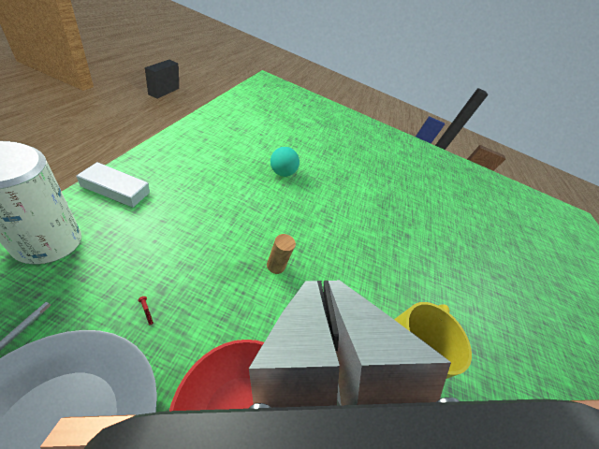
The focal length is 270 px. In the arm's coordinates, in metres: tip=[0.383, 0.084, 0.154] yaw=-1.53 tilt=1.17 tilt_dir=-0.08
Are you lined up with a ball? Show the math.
Ball: pixel (284, 161)
Spot straight below the gripper: (243, 399)
Error right in the image ≈ 0.031 m
Error up in the image ≈ 0.366 m
Image right, in the arm's axes = (cos(yaw), sin(yaw)) = (cos(-1.53), sin(-1.53)) = (0.041, -0.999)
Image up, in the arm's axes = (-sin(yaw), cos(yaw)) = (0.999, 0.041)
Move = error right × image right + error up × image up = 0.031 × (0.041, -0.999) + 0.366 × (0.999, 0.041) = (0.367, -0.016) m
Target = tip + move = (0.383, 0.084) + (0.367, -0.016) = (0.750, 0.068) m
Distance to move = √(0.367² + (-0.016)²) = 0.367 m
Lined up (within 0.02 m)? 0.367 ≥ 0.02, so no
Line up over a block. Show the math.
Block: pixel (113, 184)
Spot straight below the gripper: (243, 399)
Error right in the image ≈ -0.213 m
Error up in the image ≈ 0.253 m
Image right, in the arm's axes = (cos(yaw), sin(yaw)) = (cos(-1.53), sin(-1.53)) = (0.041, -0.999)
Image up, in the arm's axes = (-sin(yaw), cos(yaw)) = (0.999, 0.041)
Move = error right × image right + error up × image up = -0.213 × (0.041, -0.999) + 0.253 × (0.999, 0.041) = (0.244, 0.223) m
Target = tip + move = (0.383, 0.084) + (0.244, 0.223) = (0.627, 0.307) m
Distance to move = √(0.244² + 0.223²) = 0.331 m
Lined up already (within 0.02 m)? 0.331 ≥ 0.02, so no
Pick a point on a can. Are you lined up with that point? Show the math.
Can: pixel (33, 208)
Spot straight below the gripper: (243, 399)
Error right in the image ≈ -0.225 m
Error up in the image ≈ 0.138 m
Image right, in the arm's axes = (cos(yaw), sin(yaw)) = (cos(-1.53), sin(-1.53)) = (0.041, -0.999)
Image up, in the arm's axes = (-sin(yaw), cos(yaw)) = (0.999, 0.041)
Move = error right × image right + error up × image up = -0.225 × (0.041, -0.999) + 0.138 × (0.999, 0.041) = (0.129, 0.230) m
Target = tip + move = (0.383, 0.084) + (0.129, 0.230) = (0.512, 0.314) m
Distance to move = √(0.129² + 0.230²) = 0.264 m
Lined up (within 0.02 m)? 0.264 ≥ 0.02, so no
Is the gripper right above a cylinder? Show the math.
Cylinder: pixel (281, 253)
Spot straight below the gripper: (243, 399)
Error right in the image ≈ 0.026 m
Error up in the image ≈ 0.154 m
Image right, in the arm's axes = (cos(yaw), sin(yaw)) = (cos(-1.53), sin(-1.53)) = (0.041, -0.999)
Image up, in the arm's axes = (-sin(yaw), cos(yaw)) = (0.999, 0.041)
Move = error right × image right + error up × image up = 0.026 × (0.041, -0.999) + 0.154 × (0.999, 0.041) = (0.155, -0.020) m
Target = tip + move = (0.383, 0.084) + (0.155, -0.020) = (0.538, 0.064) m
Distance to move = √(0.155² + (-0.020)²) = 0.156 m
Lined up (within 0.02 m)? 0.156 ≥ 0.02, so no
